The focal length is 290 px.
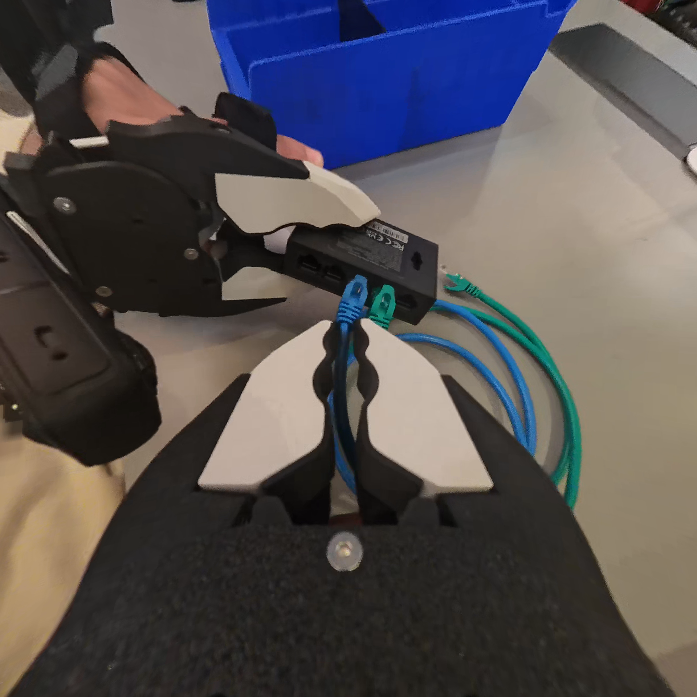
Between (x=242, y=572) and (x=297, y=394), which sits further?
(x=297, y=394)

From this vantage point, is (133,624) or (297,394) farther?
(297,394)

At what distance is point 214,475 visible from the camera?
65 mm

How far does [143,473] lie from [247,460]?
0.022 metres

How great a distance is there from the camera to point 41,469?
0.716 feet

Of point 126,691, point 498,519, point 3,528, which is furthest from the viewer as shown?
point 3,528

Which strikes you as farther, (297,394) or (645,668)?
(297,394)

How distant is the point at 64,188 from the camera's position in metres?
0.100

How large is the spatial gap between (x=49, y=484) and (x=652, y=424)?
438 mm

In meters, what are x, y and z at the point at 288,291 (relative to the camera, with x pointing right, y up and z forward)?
(-0.037, 0.035, 0.180)

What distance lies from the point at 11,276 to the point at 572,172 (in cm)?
43.0

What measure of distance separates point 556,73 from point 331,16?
0.954ft

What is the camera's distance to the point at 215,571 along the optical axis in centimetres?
4.7

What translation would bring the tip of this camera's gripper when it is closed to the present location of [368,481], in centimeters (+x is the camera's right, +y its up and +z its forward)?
(0.6, -4.4, -6.9)

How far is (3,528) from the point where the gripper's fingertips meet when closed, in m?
0.272

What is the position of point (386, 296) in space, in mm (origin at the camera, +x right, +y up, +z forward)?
(20, 27, 152)

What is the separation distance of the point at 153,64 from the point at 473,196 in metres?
0.465

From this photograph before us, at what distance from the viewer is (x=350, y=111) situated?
0.260 meters

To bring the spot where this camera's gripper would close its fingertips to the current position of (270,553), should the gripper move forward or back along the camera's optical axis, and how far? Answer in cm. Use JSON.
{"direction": "back", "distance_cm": 9.5}

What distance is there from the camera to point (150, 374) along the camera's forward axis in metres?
0.090

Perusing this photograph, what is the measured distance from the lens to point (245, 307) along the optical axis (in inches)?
6.94

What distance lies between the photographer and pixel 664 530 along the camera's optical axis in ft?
0.597

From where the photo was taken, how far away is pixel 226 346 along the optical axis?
0.234m

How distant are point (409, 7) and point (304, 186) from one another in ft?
1.403

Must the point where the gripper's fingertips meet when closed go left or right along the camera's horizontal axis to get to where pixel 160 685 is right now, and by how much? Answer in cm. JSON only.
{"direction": "left", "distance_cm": 2.3}

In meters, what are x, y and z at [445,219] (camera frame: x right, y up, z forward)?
(0.095, 0.125, 0.284)

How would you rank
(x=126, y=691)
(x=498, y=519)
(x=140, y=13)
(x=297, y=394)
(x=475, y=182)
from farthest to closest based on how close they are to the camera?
(x=140, y=13), (x=475, y=182), (x=297, y=394), (x=498, y=519), (x=126, y=691)
